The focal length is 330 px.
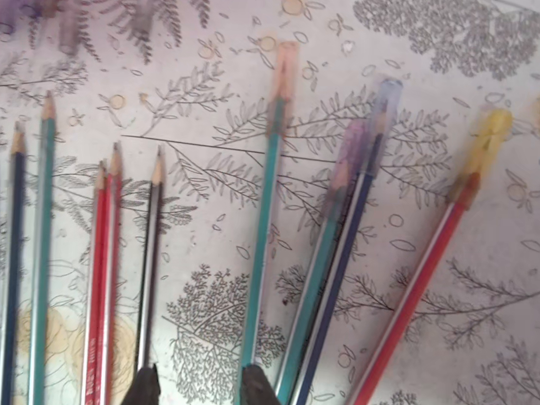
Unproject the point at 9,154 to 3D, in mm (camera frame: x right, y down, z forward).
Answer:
(-150, -26, 161)

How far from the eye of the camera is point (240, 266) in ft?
0.552

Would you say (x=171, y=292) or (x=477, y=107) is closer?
(x=171, y=292)

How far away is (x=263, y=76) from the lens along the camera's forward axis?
0.182m

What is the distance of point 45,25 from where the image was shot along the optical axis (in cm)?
17.3

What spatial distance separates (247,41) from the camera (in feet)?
0.603

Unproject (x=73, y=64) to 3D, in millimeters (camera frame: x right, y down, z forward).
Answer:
(-114, -76, 172)

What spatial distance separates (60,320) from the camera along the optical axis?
0.155 metres

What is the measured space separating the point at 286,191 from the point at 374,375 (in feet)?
0.290

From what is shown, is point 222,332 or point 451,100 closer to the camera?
point 222,332

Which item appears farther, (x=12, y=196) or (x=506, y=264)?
(x=506, y=264)

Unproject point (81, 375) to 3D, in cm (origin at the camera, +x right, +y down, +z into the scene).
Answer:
(-9.7, 8.4, 15.3)

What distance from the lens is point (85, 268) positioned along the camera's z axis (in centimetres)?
15.9

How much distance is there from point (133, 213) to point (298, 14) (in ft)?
0.444

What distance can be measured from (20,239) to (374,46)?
8.44 inches

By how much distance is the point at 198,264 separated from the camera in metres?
0.166

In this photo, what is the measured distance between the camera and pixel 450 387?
0.564 feet

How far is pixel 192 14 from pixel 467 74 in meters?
0.146

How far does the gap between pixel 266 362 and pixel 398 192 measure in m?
0.102

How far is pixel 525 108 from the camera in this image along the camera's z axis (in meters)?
0.193

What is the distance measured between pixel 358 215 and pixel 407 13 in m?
0.106
